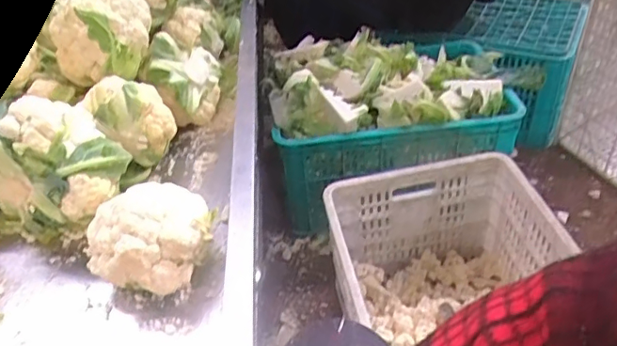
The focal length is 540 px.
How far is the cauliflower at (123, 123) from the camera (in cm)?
84.5
